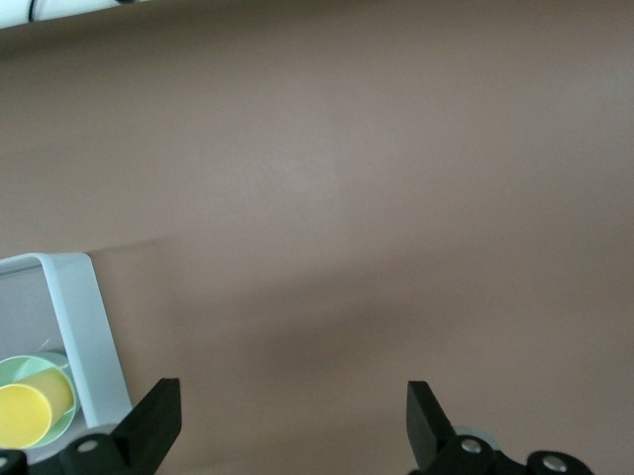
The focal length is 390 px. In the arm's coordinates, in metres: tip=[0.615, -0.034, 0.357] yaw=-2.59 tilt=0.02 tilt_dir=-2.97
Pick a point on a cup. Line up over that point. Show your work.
Cup: at (24, 415)
Where the gripper would land: (307, 261)
Gap right in the picture ≈ -0.307 m
Gap up in the picture ≈ -0.144 m
Picture right, in the arm's axes = (cos(yaw), sin(yaw)) = (cos(-2.59), sin(-2.59)) = (-0.852, -0.524)
Picture up, in the arm's axes = (-sin(yaw), cos(yaw)) = (0.524, -0.852)
Move = gap right · picture right + gap up · picture up = -0.307 · (-0.852, -0.524) + (-0.144) · (0.524, -0.852) = (0.186, 0.284) m
New position = tip + move = (0.615, -0.034) + (0.186, 0.284) = (0.801, 0.250) m
Length of the move = √(0.186² + 0.284²) = 0.339 m
Already lined up (within 0.02 m)? 0.339 ≥ 0.02, so no
